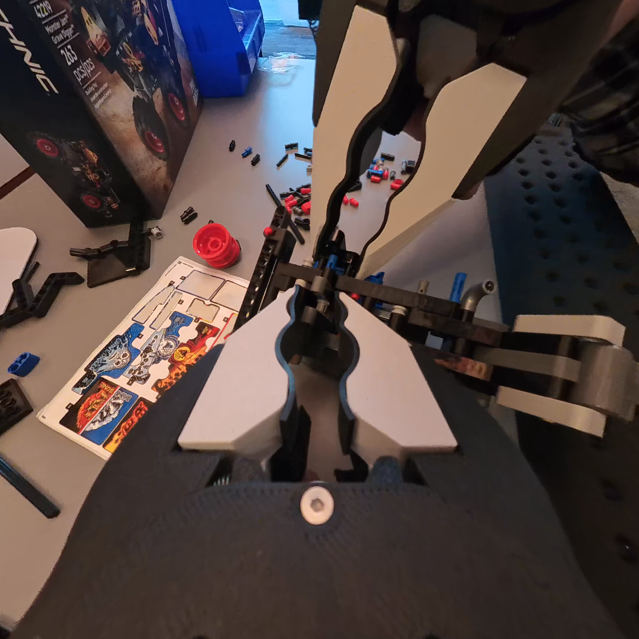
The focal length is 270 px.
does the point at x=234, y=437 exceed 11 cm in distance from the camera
No
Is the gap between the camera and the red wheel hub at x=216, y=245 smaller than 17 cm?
No
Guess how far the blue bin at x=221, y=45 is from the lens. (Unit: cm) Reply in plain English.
The estimated depth of the blue bin at x=221, y=45 from the camera is 35.1 cm.
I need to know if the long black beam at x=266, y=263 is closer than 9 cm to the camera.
No
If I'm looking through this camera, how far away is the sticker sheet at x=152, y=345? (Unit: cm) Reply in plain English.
Looking through the camera, the sticker sheet at x=152, y=345 is about 19.2 cm away.
